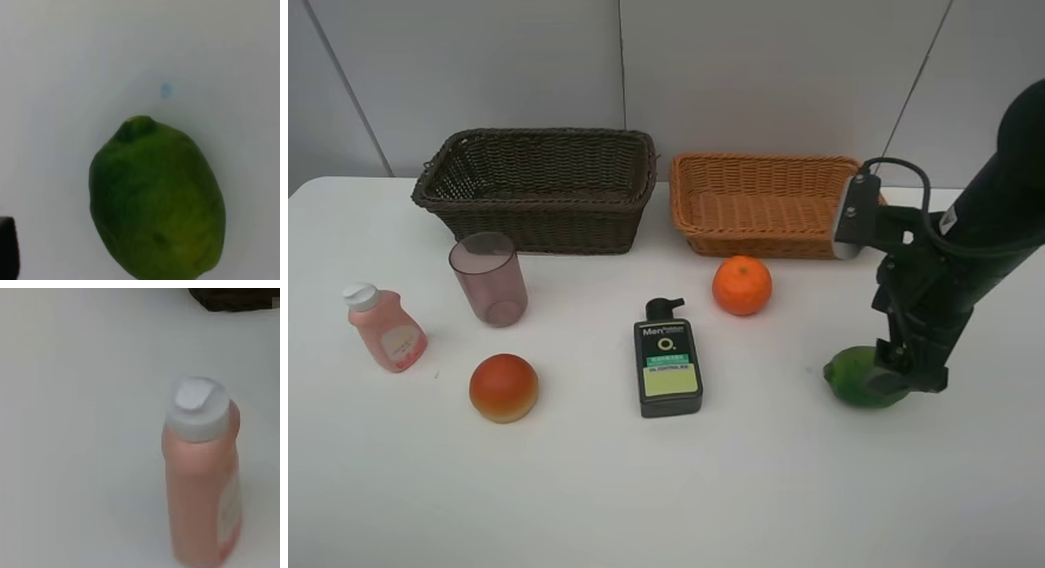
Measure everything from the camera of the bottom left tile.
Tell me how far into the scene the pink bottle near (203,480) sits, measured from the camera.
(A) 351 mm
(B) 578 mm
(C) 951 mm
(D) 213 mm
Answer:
(A) 351 mm
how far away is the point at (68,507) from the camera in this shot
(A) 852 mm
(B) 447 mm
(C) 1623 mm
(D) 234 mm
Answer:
(B) 447 mm
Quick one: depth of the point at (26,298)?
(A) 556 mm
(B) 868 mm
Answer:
(A) 556 mm
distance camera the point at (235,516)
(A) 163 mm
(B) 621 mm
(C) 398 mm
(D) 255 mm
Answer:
(C) 398 mm
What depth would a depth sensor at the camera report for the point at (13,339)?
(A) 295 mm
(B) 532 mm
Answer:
(B) 532 mm
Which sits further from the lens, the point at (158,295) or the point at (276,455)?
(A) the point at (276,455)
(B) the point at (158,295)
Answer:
(B) the point at (158,295)
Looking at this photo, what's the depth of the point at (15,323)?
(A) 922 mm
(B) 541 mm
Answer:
(B) 541 mm
